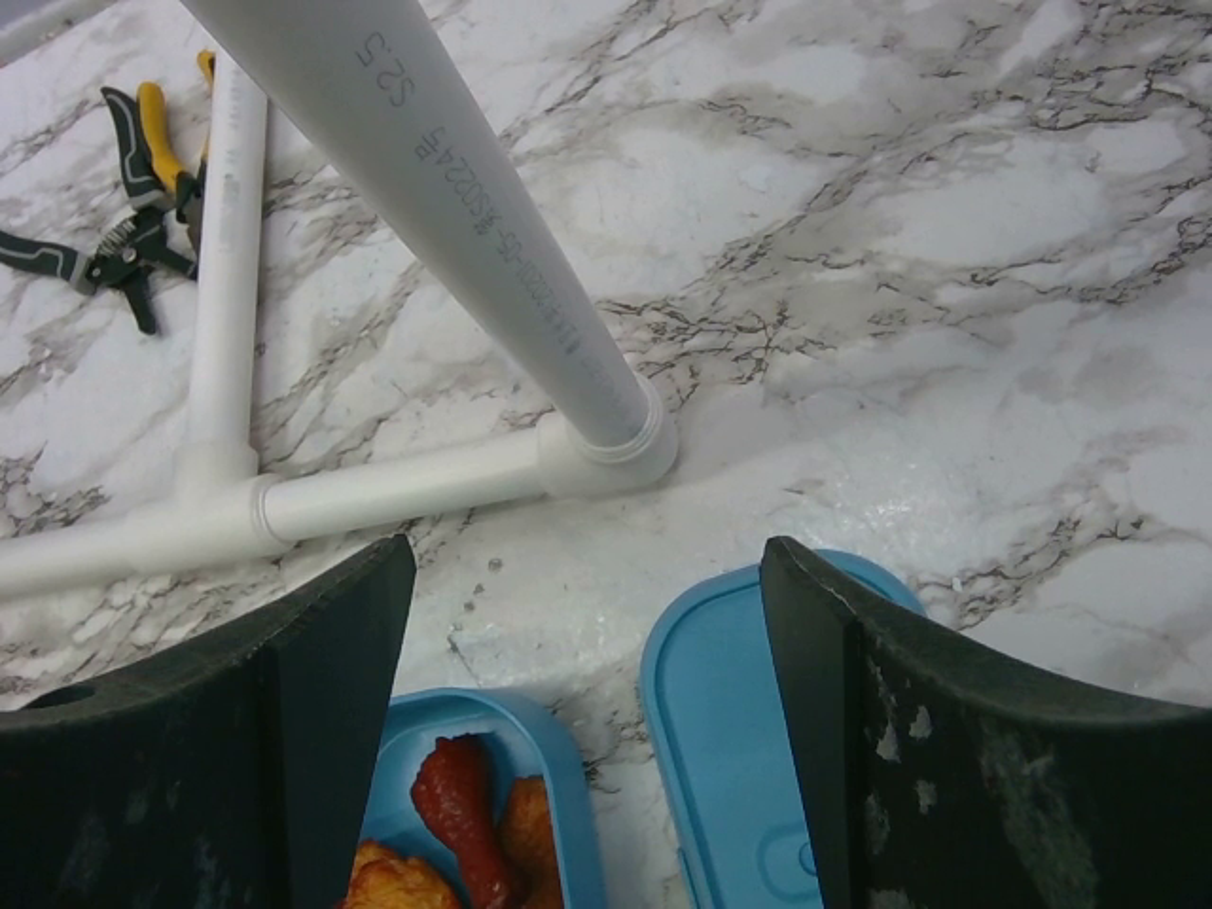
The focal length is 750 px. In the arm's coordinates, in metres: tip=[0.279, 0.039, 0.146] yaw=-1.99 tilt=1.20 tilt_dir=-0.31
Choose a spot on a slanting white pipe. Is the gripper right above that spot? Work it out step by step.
Slanting white pipe: at (455, 209)
Where the gripper would land: (696, 618)
Error right in the picture ≈ -0.006 m
Error up in the picture ≈ 0.051 m
Picture right, in the arm's axes = (cos(yaw), sin(yaw)) = (cos(-1.99), sin(-1.99)) = (-0.407, -0.913)
Picture up, in the arm's axes = (-sin(yaw), cos(yaw)) = (0.913, -0.407)
Move = error right · picture right + error up · picture up = -0.006 · (-0.407, -0.913) + 0.051 · (0.913, -0.407) = (0.049, -0.015) m
New position = tip + move = (0.279, 0.039) + (0.049, -0.015) = (0.328, 0.024) m
Length of the move = √(0.049² + (-0.015)²) = 0.051 m
Lined up (within 0.02 m)? 0.051 ≥ 0.02, so no
